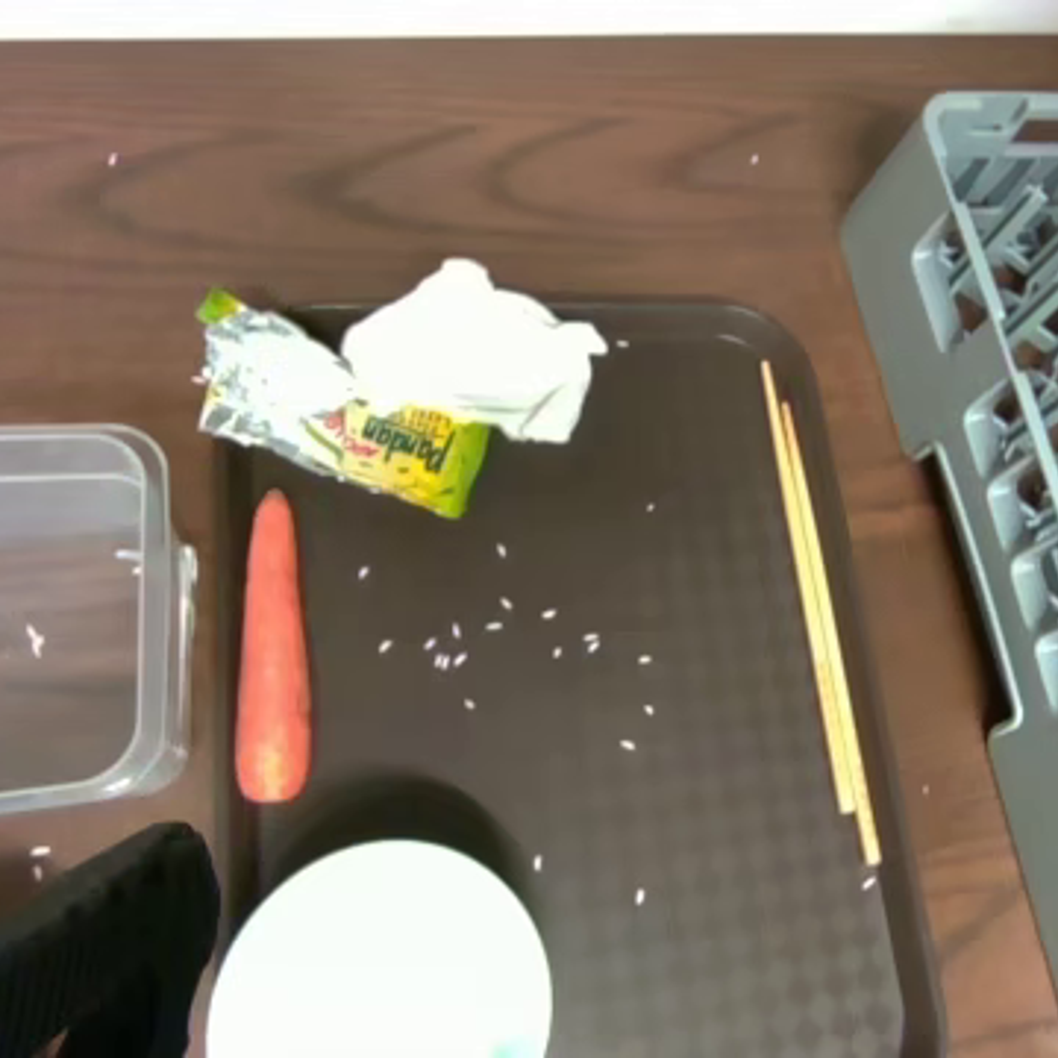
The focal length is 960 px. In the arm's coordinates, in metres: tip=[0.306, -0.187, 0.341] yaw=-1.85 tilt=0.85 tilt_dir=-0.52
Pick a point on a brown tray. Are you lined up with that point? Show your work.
Brown tray: pixel (765, 959)
Going straight down, the gripper lands at: (463, 885)
Error right in the picture: about 0.137 m
Error up in the picture: about -0.029 m
Picture right, in the arm's axes = (cos(yaw), sin(yaw)) = (cos(-1.85), sin(-1.85)) = (-0.276, -0.961)
Picture up, in the arm's axes = (-sin(yaw), cos(yaw)) = (0.961, -0.276)
Move = error right * picture right + error up * picture up = 0.137 * (-0.276, -0.961) + (-0.029) * (0.961, -0.276) = (-0.066, -0.124) m
New position = tip + move = (0.306, -0.187) + (-0.066, -0.124) = (0.240, -0.311) m
Distance to move = sqrt((-0.066)^2 + (-0.124)^2) = 0.140 m
Lined up (within 0.02 m)? 0.140 >= 0.02, so no
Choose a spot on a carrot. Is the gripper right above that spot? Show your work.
Carrot: pixel (274, 680)
Going straight down, the gripper lands at: (463, 885)
Error right in the picture: about -0.082 m
Error up in the picture: about 0.078 m
Picture right, in the arm's axes = (cos(yaw), sin(yaw)) = (cos(-1.85), sin(-1.85)) = (-0.276, -0.961)
Picture up, in the arm's axes = (-sin(yaw), cos(yaw)) = (0.961, -0.276)
Move = error right * picture right + error up * picture up = -0.082 * (-0.276, -0.961) + 0.078 * (0.961, -0.276) = (0.098, 0.057) m
New position = tip + move = (0.306, -0.187) + (0.098, 0.057) = (0.404, -0.130) m
Distance to move = sqrt(0.098^2 + 0.057^2) = 0.113 m
Lined up (within 0.02 m)? 0.113 >= 0.02, so no
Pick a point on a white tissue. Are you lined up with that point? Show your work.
White tissue: pixel (465, 351)
Going straight down, the gripper lands at: (463, 885)
Error right in the picture: about -0.018 m
Error up in the picture: about 0.240 m
Picture right, in the arm's axes = (cos(yaw), sin(yaw)) = (cos(-1.85), sin(-1.85)) = (-0.276, -0.961)
Picture up, in the arm's axes = (-sin(yaw), cos(yaw)) = (0.961, -0.276)
Move = error right * picture right + error up * picture up = -0.018 * (-0.276, -0.961) + 0.240 * (0.961, -0.276) = (0.236, -0.049) m
New position = tip + move = (0.306, -0.187) + (0.236, -0.049) = (0.542, -0.236) m
Distance to move = sqrt(0.236^2 + (-0.049)^2) = 0.241 m
Lined up (within 0.02 m)? 0.241 >= 0.02, so no
